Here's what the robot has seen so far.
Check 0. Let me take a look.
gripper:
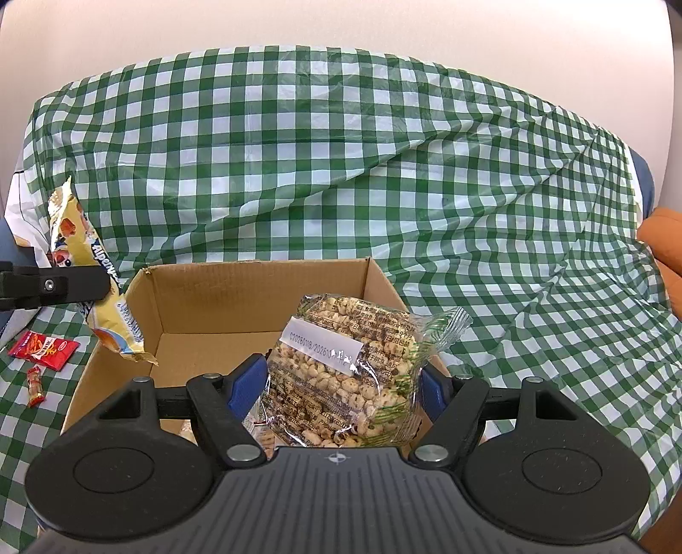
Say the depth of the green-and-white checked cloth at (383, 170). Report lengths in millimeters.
Approx. 574mm
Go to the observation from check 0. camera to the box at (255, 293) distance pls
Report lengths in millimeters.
Approx. 374mm
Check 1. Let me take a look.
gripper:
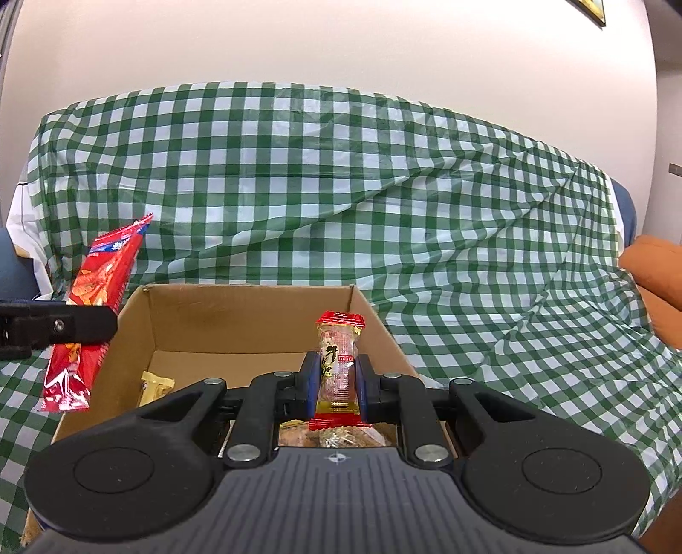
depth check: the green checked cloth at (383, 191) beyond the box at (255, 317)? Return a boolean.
True
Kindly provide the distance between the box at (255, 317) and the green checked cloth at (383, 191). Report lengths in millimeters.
Approx. 380mm
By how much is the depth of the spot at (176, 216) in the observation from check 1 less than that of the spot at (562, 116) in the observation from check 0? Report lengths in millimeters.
89mm
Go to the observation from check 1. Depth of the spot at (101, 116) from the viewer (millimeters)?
Approx. 478mm
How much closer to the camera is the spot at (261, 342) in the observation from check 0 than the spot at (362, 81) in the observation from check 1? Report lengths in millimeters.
270mm
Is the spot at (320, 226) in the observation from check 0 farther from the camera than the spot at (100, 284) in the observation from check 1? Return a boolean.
True
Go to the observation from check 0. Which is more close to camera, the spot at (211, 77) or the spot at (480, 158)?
The spot at (211, 77)
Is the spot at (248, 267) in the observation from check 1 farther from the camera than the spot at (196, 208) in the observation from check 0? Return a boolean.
True
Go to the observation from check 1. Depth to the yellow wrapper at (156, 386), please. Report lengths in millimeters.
Approx. 292mm
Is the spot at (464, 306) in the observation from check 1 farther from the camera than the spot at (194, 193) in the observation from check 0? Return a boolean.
True
